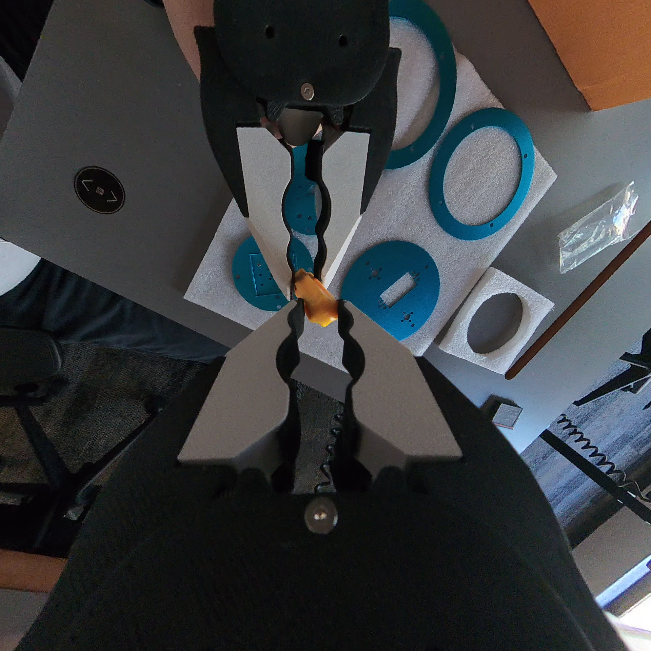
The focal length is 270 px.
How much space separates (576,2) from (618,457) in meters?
2.813

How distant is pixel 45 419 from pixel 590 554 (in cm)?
356.7

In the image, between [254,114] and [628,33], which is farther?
[628,33]

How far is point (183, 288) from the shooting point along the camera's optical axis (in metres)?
0.267

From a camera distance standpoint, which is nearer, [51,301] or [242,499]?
[242,499]

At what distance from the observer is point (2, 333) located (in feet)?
1.098

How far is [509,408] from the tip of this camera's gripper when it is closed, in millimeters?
422

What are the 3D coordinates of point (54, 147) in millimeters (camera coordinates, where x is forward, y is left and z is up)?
(208, 207, 136)

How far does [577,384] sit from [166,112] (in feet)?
2.135

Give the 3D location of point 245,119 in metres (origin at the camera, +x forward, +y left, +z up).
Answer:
(0.126, 0.037, 0.095)

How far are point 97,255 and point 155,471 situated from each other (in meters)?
0.261

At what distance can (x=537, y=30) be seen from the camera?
0.246m

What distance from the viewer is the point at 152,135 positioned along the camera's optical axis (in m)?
0.218

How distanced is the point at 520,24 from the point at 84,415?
1.464 m

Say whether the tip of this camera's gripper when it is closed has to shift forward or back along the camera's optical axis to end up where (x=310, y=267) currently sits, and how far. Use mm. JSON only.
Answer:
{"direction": "forward", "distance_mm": 126}

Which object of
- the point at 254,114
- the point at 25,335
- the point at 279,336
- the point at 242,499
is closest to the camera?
the point at 242,499

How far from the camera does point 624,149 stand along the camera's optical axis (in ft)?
1.010

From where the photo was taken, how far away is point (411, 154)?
0.845 feet

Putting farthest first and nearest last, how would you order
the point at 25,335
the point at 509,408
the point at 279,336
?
the point at 509,408 → the point at 25,335 → the point at 279,336

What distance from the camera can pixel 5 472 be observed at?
1.044 m

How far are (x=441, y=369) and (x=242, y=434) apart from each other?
0.361 m

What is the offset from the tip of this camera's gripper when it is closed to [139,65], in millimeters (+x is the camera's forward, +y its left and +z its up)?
(48, 135, 178)

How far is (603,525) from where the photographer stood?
2137 mm

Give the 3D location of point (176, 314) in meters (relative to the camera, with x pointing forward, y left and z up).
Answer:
(0.274, 0.150, 0.011)

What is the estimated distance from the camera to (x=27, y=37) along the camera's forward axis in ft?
0.864

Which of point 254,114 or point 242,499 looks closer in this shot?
point 242,499

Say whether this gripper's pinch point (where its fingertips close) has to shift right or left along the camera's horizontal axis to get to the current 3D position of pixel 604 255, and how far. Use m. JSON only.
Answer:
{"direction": "right", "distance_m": 0.368}
